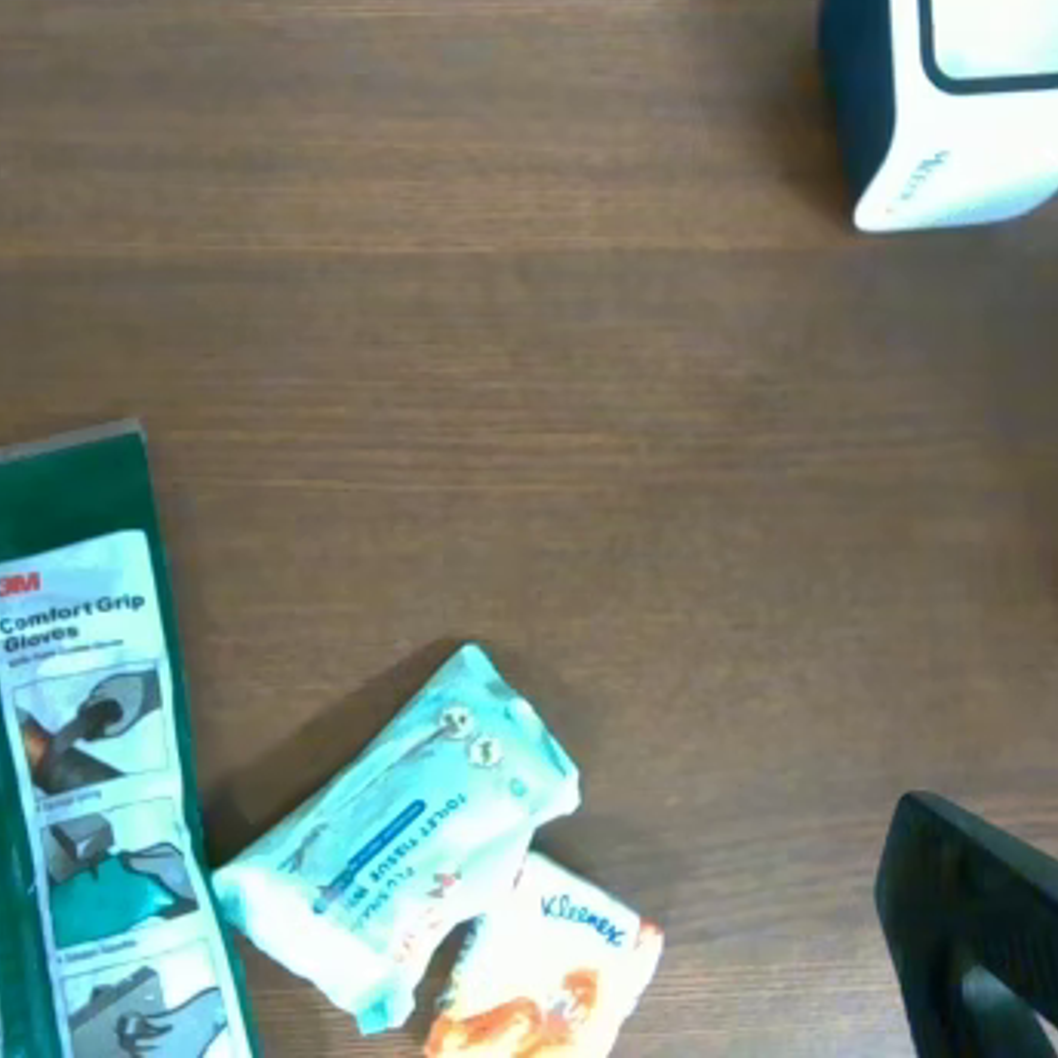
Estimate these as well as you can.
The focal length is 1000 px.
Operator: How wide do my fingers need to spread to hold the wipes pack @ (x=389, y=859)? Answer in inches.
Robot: 2.4 in
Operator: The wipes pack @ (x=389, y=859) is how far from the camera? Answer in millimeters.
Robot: 319 mm
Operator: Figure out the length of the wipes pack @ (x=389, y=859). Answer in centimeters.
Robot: 11.5 cm
